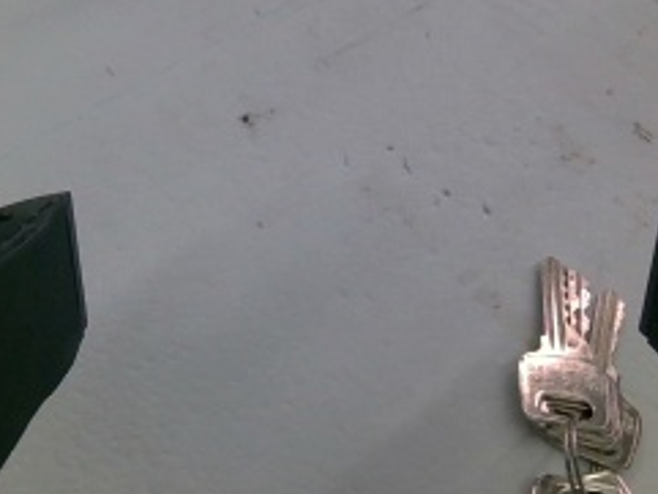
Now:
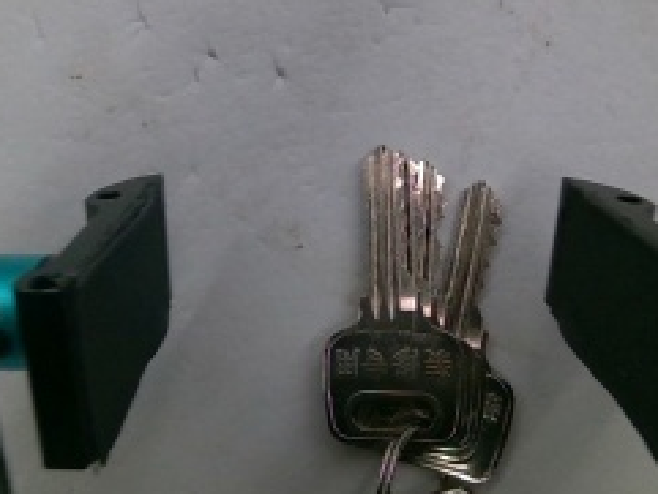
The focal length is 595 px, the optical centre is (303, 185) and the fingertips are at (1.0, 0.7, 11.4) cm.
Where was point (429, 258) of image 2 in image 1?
[582, 324]
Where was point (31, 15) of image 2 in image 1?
[342, 153]
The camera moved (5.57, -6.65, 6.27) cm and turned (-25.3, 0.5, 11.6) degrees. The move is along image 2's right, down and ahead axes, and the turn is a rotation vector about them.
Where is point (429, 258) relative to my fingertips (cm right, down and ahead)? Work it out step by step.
Match in image 1: (582, 324)
Lens distortion: small
Without the rotation = (582, 324) rotated by (25.3, -0.5, -11.6) degrees = (576, -1)
Disparity in y = -1 − 258 = -259 px
Pixels from centre = -1 − 185 = -186 px
Depth = (focal length × move down − pixels from centre × move ahead) / disparity = (595 × (-6.65) − (-186) × 6.27) / (-259) = (-3956.75 − (-1166.22)) / (-259) = -2790.53 / (-259) = 10.8 cm
Right of the camera = (x − centre x) × depth / focal length = (429 − 303) × 10.8 / 595 = 2.3 cm
Down from the camera = (y − centre y) × depth / focal length = (258 − 185) × 10.8 / 595 = 1.3 cm
Offset = (right, down, depth) − fingertips = (2.3, 1.3, 10.8) − (1.0, 0.7, 11.4) = (1.3, 0.6, -0.6) cm
Is that point where the fingertips would close? yes
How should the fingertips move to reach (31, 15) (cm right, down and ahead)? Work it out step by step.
Match in image 1: (342, 153)
Lens distortion: small
Without the rotation = (342, 153) rotated by (25.3, -0.5, -11.6) degrees = (304, -143)
Disparity in x = 304 − 31 = 273 px
Pixels from centre = 304 − 303 = 1 px
Depth = (focal length × move right − pixels from centre × move ahead) / disparity = (595 × 5.57 − 1 × 6.27) / 273 = (3314.15 − 6.27) / 273 = 3307.88 / 273 = 12.1 cm
Right of the camera = (x − centre x) × depth / focal length = (31 − 303) × 12.1 / 595 = -5.5 cm
Down from the camera = (y − centre y) × depth / focal length = (15 − 185) × 12.1 / 595 = -3.5 cm
Offset = (right, down, depth) − fingertips = (-5.5, -3.5, 12.1) − (1.0, 0.7, 11.4) = (-6.5, -4.2, 0.7) cm
Is that point where the fingertips would close? no
